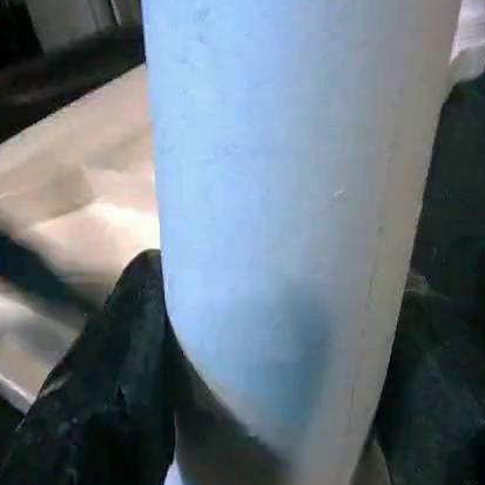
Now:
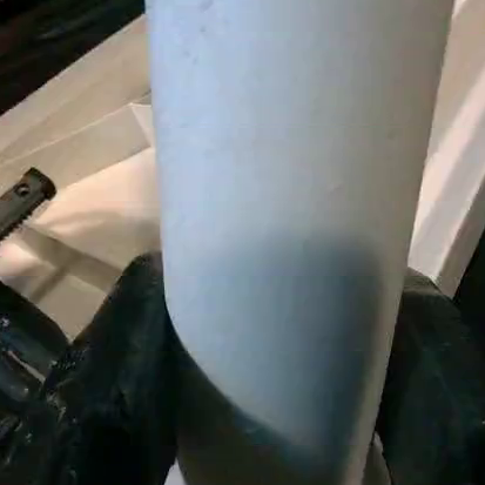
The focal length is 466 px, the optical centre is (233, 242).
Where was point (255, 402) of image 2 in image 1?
moved
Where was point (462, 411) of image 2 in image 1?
on the gripper
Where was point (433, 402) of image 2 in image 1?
on the gripper
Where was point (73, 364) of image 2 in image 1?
on the gripper
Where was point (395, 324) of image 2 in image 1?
on the gripper
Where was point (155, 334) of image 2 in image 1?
on the gripper
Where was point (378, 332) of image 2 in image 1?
on the gripper
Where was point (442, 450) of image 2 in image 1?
on the gripper
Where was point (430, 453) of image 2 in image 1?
on the gripper
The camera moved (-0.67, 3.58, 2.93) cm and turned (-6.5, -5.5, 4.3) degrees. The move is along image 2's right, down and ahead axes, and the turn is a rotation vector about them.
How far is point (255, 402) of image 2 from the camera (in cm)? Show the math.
Same point in image 1: it moved, so can't triangulate
Estimated depth ≈ 7.3 cm
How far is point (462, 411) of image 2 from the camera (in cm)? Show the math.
Same point in image 1: it moves with the camera, so can't triangulate
Estimated depth ≈ 6.3 cm
